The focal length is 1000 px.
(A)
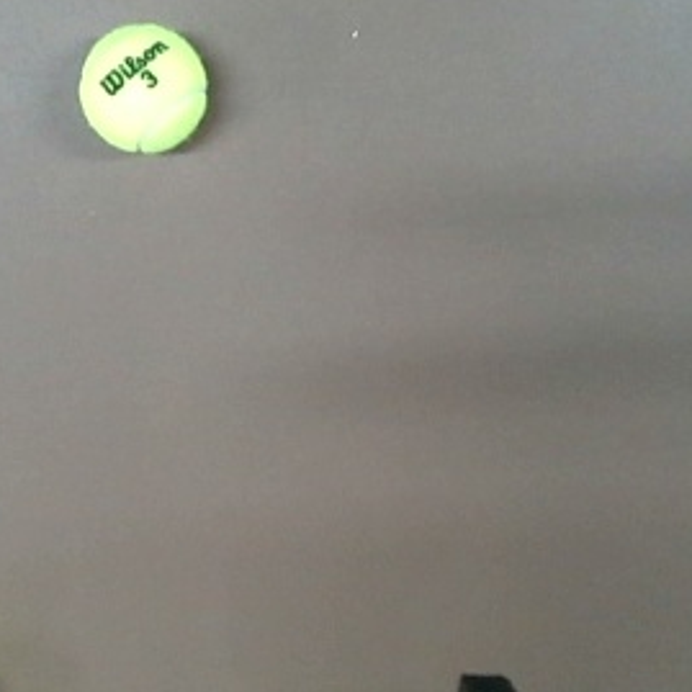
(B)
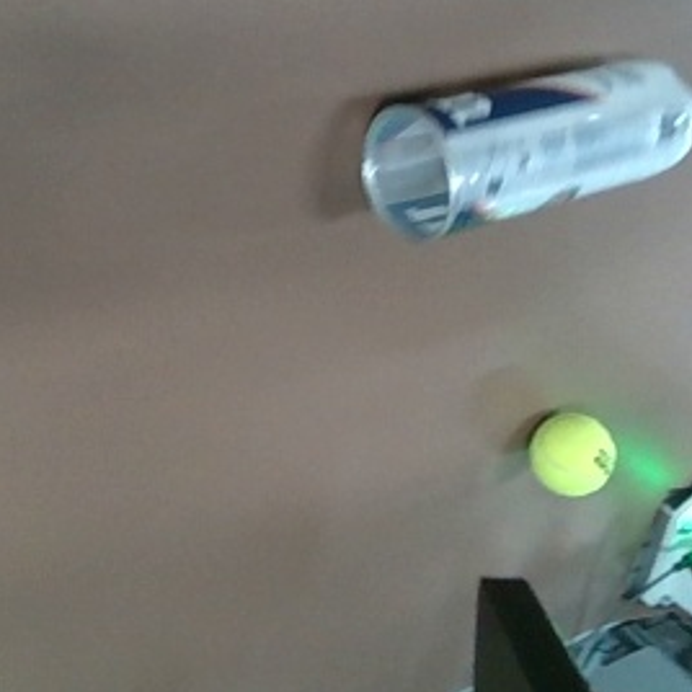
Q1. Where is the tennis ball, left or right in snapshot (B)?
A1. right

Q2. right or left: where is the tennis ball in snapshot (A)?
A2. left

